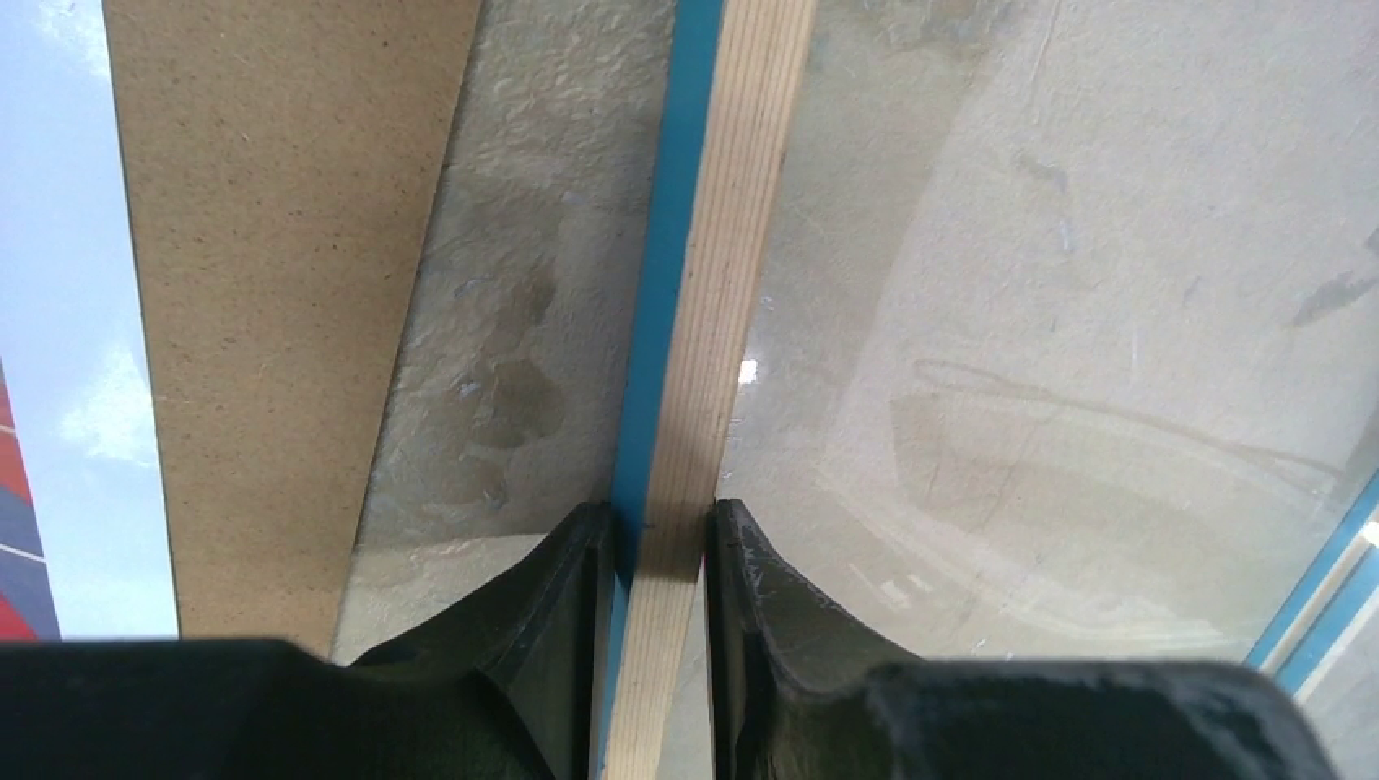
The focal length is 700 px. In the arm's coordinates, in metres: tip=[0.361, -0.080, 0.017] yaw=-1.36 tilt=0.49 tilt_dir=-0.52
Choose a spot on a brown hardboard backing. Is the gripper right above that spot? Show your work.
Brown hardboard backing: pixel (285, 98)
Where the gripper would land: (663, 514)
Gap right in the image ≈ -0.053 m
Gap up in the image ≈ 0.083 m
Image right, in the arm's axes = (cos(yaw), sin(yaw)) = (cos(-1.36), sin(-1.36)) = (0.209, -0.978)
Image up, in the arm's axes = (-sin(yaw), cos(yaw)) = (0.978, 0.209)
Move = gap right * image right + gap up * image up = -0.053 * (0.209, -0.978) + 0.083 * (0.978, 0.209) = (0.070, 0.069) m
Target = tip + move = (0.361, -0.080) + (0.070, 0.069) = (0.431, -0.011) m
Distance to move = sqrt(0.070^2 + 0.069^2) = 0.098 m
Lined up (within 0.02 m)? 0.098 >= 0.02, so no
